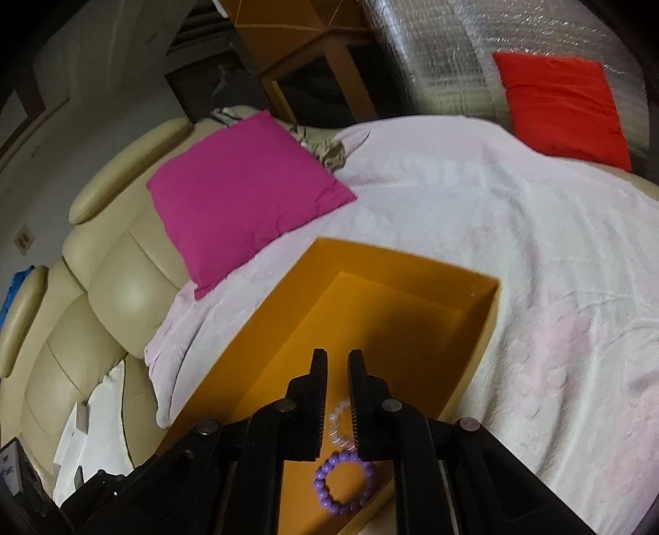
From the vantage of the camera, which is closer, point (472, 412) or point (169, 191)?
point (472, 412)

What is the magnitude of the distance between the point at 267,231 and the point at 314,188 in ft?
0.42

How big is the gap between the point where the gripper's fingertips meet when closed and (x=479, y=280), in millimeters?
118

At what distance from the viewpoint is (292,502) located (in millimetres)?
159

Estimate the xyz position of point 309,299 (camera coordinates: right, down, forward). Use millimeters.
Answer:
(-28, 11, 293)

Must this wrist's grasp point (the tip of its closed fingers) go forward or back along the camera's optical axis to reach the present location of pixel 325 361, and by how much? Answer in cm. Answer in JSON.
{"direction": "back", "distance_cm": 2.1}

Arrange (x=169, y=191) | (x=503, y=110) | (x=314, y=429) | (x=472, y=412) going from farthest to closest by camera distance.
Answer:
(x=503, y=110), (x=169, y=191), (x=472, y=412), (x=314, y=429)

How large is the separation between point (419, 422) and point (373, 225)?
345 millimetres

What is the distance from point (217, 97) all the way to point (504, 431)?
4.90 m

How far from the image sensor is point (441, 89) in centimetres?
63.8

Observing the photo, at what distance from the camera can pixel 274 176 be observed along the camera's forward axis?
0.47 meters

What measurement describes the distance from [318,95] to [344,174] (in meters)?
0.48

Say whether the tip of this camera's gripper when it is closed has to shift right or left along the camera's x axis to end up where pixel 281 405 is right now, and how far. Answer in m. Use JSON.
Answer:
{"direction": "left", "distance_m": 0.018}

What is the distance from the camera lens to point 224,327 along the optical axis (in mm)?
369

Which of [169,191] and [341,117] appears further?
[341,117]

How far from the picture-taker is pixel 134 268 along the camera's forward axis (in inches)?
18.69

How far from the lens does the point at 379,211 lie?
40.4 centimetres

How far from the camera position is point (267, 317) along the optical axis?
0.26 meters

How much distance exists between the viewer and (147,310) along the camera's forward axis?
0.48 meters

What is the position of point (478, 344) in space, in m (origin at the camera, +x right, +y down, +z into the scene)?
(0.088, 0.033, 0.133)

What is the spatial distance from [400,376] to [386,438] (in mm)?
145

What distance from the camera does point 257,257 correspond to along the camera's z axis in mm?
470

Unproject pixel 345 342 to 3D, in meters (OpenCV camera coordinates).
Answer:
(0.012, 0.053, 0.249)

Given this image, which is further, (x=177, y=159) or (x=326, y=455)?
(x=177, y=159)

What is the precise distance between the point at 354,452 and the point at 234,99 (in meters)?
4.74

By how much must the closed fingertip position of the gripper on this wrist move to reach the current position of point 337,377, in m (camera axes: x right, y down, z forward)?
(0.003, 0.046, 0.097)

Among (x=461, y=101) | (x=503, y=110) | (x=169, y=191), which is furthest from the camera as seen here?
(x=461, y=101)
